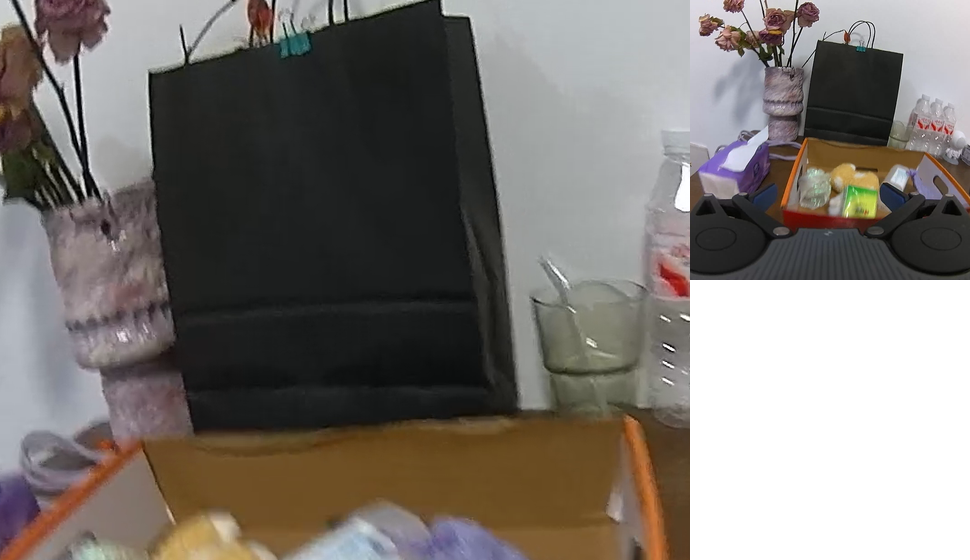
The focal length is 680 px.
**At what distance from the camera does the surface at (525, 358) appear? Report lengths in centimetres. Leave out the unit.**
53.4

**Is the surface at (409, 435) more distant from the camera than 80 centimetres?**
No.

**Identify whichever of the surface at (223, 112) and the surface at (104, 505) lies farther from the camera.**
surface at (223, 112)

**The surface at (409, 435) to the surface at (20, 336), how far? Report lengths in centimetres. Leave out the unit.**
61.8

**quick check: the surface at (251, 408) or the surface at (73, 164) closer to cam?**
surface at (251, 408)

